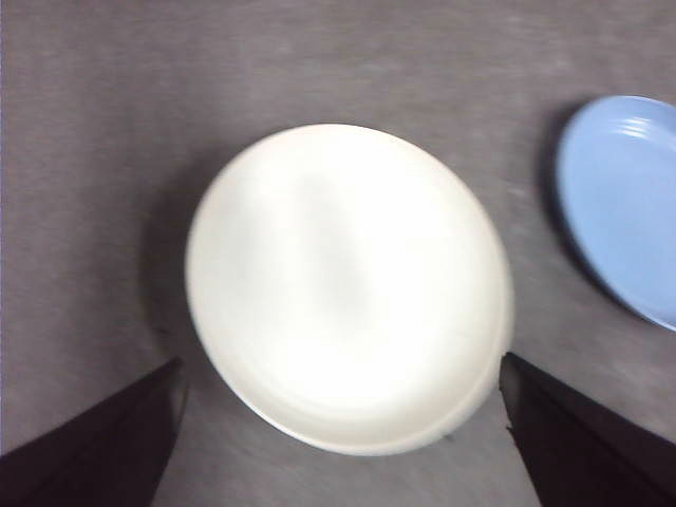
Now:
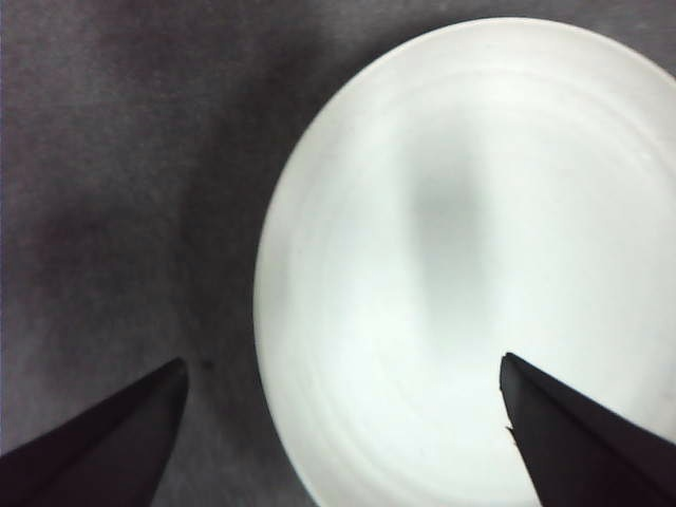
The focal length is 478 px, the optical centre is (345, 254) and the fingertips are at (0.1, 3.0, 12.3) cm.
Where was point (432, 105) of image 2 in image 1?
[304, 166]
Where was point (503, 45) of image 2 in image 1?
[342, 137]
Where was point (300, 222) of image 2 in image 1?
[217, 237]
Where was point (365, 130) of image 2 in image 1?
[262, 179]
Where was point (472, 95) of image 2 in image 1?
[329, 162]
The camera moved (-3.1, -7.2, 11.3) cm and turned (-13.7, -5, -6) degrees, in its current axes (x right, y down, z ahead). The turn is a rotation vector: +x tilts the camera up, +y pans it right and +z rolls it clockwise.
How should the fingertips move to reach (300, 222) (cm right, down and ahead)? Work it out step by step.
Match in image 1: (217, 237)
Lens distortion: small
Without the rotation = (217, 237) rotated by (13.7, 5, 6) degrees = (265, 109)
Disparity in y = 109 − 222 = -113 px
Pixels from centre = 109 − 254 = -145 px
Depth = (focal length × move down − pixels from centre × move ahead) / disparity = (478 × (-7.2) − (-145) × 11.3) / (-113) = (-3441.6 − (-1638.5)) / (-113) = -1803.1 / (-113) = 16.0 cm
Right of the camera = (x − centre x) × depth / focal length = (300 − 345) × 16.0 / 478 = -1.5 cm
Down from the camera = (y − centre y) × depth / focal length = (222 − 254) × 16.0 / 478 = -1.1 cm
Offset = (right, down, depth) − fingertips = (-1.5, -1.1, 16.0) − (0.1, 3.0, 12.3) = (-1.6, -4.1, 3.7) cm
If I closed now, would that point be between the fingertips? no
